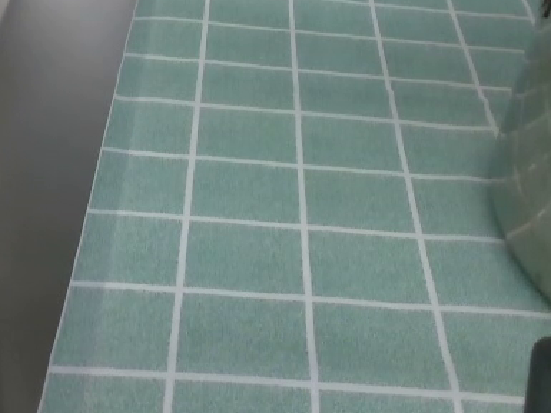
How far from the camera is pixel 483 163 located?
399 mm

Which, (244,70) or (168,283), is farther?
(244,70)

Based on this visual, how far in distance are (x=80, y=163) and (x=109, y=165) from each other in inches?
12.29

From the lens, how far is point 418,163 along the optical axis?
392 millimetres

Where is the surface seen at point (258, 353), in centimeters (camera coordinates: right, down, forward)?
(-0.6, 5.1, 30.0)

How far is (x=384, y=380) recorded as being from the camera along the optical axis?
29.8 centimetres

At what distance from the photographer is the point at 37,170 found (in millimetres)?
670

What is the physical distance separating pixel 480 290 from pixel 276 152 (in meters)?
0.109

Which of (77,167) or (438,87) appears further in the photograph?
(77,167)

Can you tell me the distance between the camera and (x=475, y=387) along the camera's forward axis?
0.301 meters

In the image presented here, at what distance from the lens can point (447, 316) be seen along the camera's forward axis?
324 millimetres

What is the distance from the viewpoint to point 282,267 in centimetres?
33.2

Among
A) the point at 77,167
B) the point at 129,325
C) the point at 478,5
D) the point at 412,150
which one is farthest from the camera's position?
the point at 77,167

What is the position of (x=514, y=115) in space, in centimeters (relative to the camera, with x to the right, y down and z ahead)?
(9.7, -3.7, 35.2)

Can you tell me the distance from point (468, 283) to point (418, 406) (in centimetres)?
6.5

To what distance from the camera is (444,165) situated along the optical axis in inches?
15.51

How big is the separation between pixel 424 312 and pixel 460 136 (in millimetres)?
118

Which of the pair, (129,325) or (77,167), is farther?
(77,167)

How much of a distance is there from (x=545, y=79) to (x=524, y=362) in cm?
10.2

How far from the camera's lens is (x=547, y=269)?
0.326m

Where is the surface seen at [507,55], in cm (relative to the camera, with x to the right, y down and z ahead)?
(12.7, -8.3, 47.5)

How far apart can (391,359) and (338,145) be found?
0.399 feet

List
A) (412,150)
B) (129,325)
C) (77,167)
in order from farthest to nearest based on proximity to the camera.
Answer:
(77,167), (412,150), (129,325)
